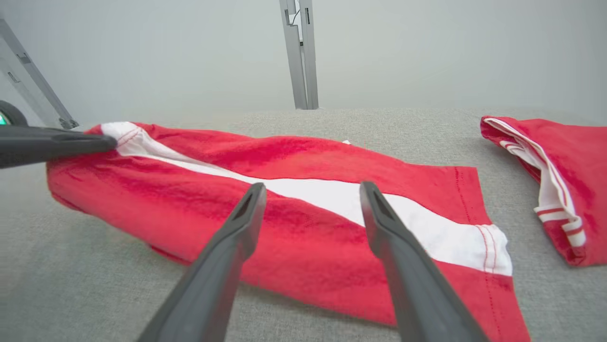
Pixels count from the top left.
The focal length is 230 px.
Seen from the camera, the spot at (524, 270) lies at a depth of 16 centimeters.
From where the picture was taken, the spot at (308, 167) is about 24 centimeters away.
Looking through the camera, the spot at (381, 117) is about 37 centimeters away.
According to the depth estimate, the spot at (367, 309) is 15 centimeters from the camera.
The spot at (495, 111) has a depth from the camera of 36 centimeters.
